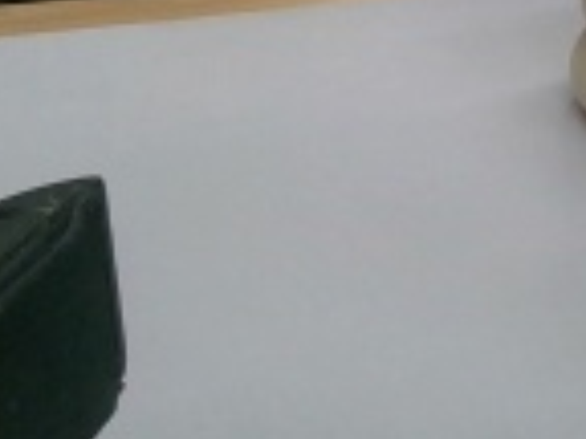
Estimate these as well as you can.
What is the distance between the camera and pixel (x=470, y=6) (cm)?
The depth is 45 cm.
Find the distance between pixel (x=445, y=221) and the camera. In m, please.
Depth: 0.29 m.
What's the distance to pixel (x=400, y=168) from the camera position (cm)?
About 32 cm from the camera.
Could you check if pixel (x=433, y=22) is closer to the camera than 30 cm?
No.
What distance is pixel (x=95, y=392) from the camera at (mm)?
Looks like 89 mm.
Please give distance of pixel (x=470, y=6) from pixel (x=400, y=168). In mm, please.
roughly 171 mm
